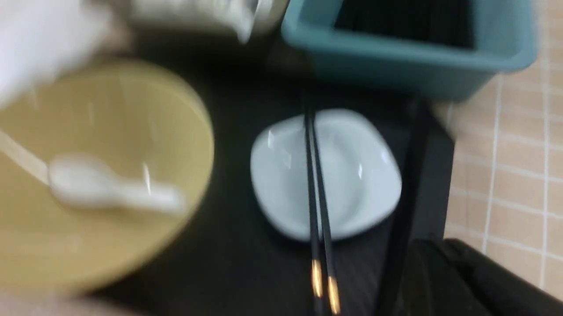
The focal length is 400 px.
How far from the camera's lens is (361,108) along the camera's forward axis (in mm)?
436

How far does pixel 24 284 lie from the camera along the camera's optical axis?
0.851 ft

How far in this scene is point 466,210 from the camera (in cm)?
37.9

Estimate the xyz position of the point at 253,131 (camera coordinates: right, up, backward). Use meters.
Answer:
(-0.039, 0.036, -0.422)

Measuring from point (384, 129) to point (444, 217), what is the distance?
0.398 ft

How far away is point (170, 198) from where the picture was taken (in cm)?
32.3

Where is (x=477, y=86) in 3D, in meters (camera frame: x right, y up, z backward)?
(0.193, 0.081, -0.413)

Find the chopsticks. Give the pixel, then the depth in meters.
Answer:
[312,199], 0.356 meters

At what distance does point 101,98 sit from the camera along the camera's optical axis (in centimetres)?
38.1

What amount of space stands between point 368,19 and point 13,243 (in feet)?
1.43

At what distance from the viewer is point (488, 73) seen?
383 mm

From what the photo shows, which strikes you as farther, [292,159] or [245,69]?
[245,69]

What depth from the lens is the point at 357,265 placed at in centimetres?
35.1

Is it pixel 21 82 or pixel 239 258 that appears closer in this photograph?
pixel 239 258

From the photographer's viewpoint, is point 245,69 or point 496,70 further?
point 245,69

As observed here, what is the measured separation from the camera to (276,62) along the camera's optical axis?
46.8 cm

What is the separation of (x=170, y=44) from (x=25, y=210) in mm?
240

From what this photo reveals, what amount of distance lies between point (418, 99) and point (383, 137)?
0.201ft
